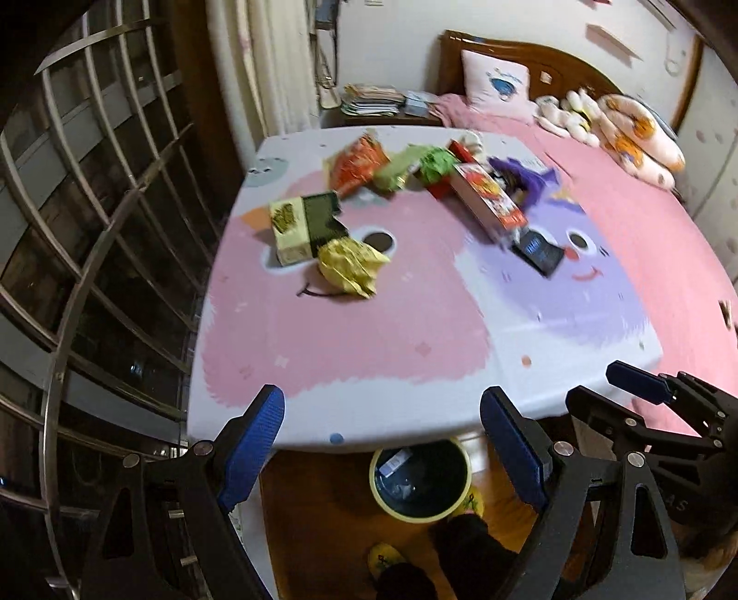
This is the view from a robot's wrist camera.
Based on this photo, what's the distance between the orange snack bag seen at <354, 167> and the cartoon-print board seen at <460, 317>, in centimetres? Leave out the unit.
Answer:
28.4
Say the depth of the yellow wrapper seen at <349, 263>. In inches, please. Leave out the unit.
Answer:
11.6
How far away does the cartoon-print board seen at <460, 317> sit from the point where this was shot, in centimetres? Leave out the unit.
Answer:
31.3
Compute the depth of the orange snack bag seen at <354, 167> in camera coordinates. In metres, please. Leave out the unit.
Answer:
0.404
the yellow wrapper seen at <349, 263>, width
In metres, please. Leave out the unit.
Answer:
0.074
